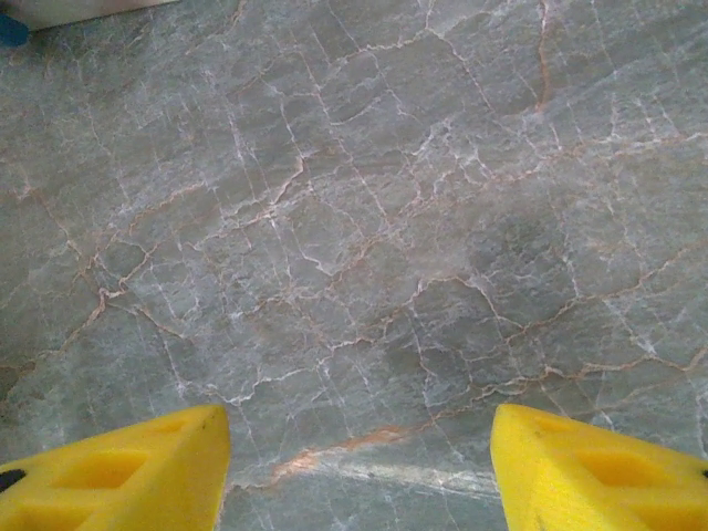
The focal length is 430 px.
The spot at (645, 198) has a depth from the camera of 4.5 inches.
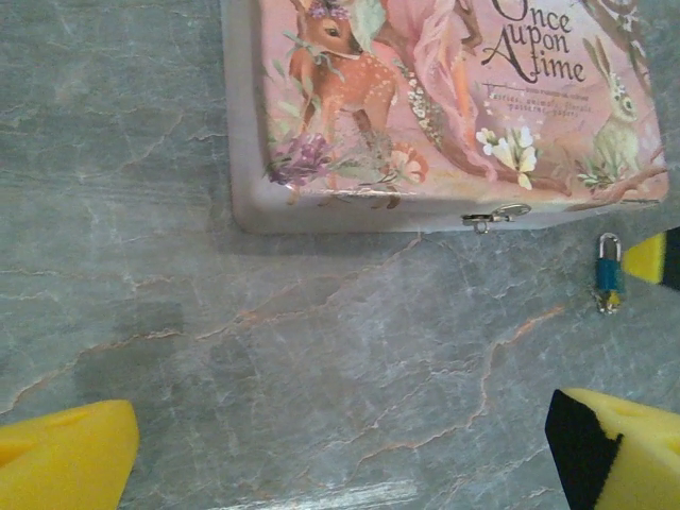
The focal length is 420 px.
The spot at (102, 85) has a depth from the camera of 8.2 inches.
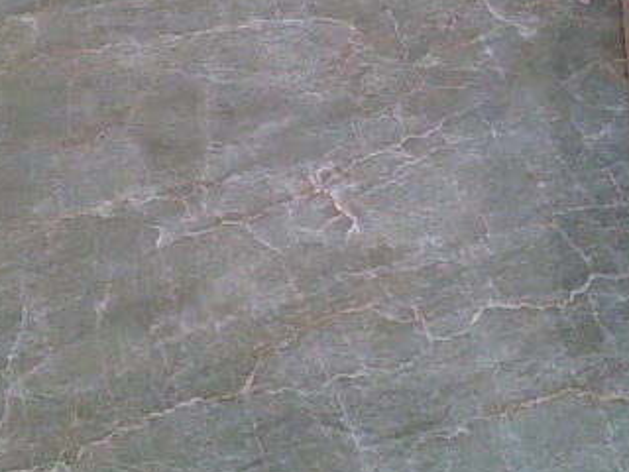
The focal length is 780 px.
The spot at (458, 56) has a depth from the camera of 8.9 inches.
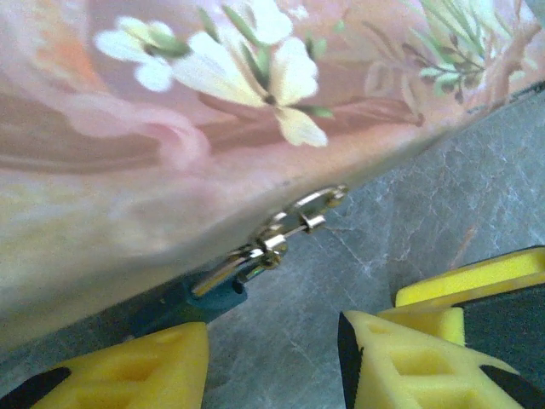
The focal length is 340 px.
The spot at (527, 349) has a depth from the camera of 3.0 inches.
